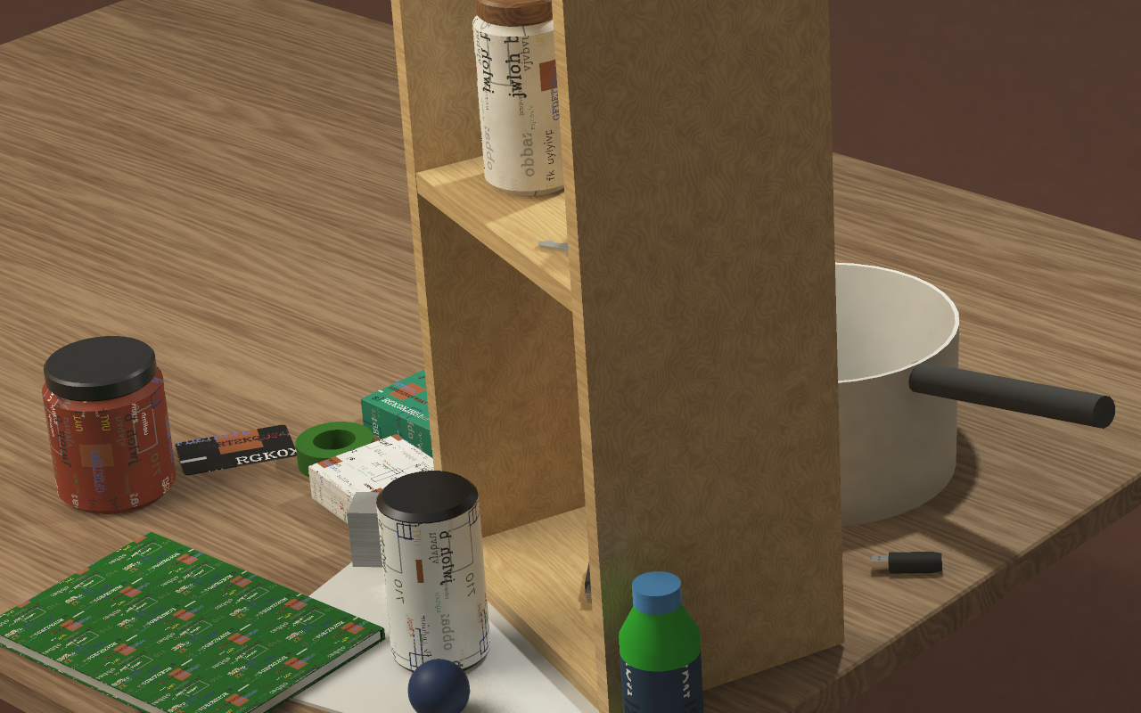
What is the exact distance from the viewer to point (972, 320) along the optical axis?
2445 mm

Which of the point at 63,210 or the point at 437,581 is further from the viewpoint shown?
the point at 63,210

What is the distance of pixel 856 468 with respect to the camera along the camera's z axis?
2.141 m

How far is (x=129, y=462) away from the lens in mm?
2222

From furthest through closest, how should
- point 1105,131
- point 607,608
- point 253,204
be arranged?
point 1105,131 > point 253,204 > point 607,608

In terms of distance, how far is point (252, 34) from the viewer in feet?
10.316

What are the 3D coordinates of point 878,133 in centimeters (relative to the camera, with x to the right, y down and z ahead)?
(47.5, -34.5, 473.2)

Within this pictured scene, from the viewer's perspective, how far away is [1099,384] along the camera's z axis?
91.80 inches

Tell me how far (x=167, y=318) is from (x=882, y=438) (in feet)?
2.261

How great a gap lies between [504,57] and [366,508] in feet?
1.237

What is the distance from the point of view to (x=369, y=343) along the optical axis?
2.474 metres

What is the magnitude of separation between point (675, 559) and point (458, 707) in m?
0.168

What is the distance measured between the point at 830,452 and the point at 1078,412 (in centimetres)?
17.8

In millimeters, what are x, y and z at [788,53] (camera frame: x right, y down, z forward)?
(129, -180, 1821)

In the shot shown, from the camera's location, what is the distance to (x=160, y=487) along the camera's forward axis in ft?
7.375

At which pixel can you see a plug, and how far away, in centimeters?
[908,562], 209.1 centimeters

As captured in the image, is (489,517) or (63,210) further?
(63,210)

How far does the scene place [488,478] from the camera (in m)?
2.127
